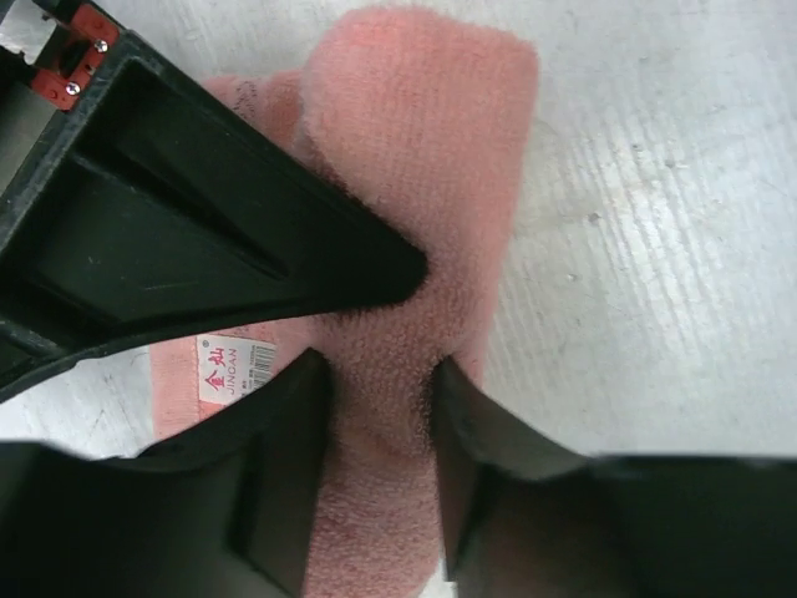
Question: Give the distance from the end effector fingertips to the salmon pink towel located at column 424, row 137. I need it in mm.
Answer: about 66 millimetres

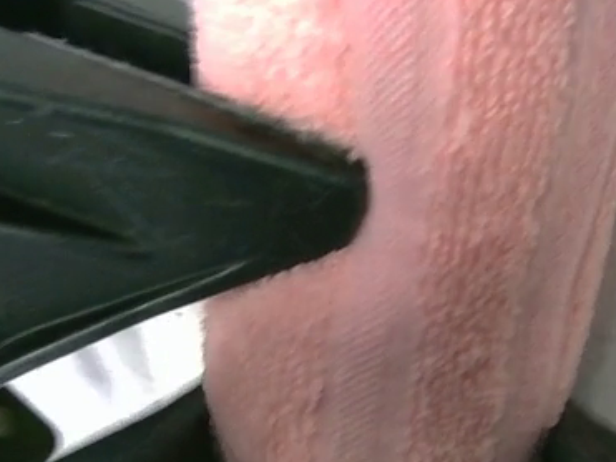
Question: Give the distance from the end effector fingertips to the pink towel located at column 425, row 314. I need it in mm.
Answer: about 56 millimetres

